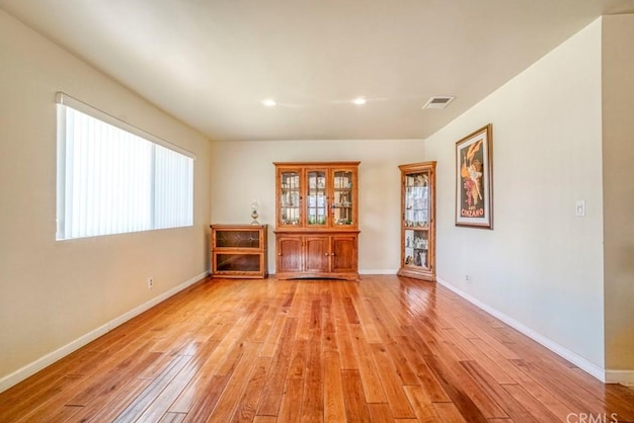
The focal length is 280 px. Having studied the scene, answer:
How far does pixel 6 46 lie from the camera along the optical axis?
5.90 ft

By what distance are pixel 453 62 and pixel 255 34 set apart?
1.65 m

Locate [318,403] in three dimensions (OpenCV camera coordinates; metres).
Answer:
(0.01, 1.13, 1.64)

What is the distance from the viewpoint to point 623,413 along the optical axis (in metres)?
1.58

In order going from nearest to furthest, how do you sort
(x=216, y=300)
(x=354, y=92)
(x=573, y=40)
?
1. (x=573, y=40)
2. (x=354, y=92)
3. (x=216, y=300)

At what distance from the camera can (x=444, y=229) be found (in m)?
4.30

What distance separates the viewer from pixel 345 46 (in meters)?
2.14

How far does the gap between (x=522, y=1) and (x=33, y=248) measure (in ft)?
11.8

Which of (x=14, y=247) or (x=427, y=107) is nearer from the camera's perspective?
(x=14, y=247)

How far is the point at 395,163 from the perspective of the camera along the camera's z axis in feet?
16.5

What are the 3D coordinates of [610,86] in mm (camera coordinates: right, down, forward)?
(1975, -843, 1895)

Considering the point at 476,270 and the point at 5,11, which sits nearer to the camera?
the point at 5,11

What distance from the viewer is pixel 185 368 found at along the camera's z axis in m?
2.01

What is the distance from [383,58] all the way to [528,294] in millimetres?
2465

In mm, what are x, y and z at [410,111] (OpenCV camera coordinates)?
(1201, -1281, 3589)

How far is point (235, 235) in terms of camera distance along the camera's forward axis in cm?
470

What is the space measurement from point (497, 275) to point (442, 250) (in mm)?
1370

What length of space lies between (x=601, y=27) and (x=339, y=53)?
1.76m

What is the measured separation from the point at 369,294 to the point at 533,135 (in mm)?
2551

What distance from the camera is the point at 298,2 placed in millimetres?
1705

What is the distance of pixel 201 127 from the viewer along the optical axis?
4223 mm

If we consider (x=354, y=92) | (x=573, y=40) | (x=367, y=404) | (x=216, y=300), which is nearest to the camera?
(x=367, y=404)

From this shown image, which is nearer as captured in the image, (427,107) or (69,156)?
(69,156)
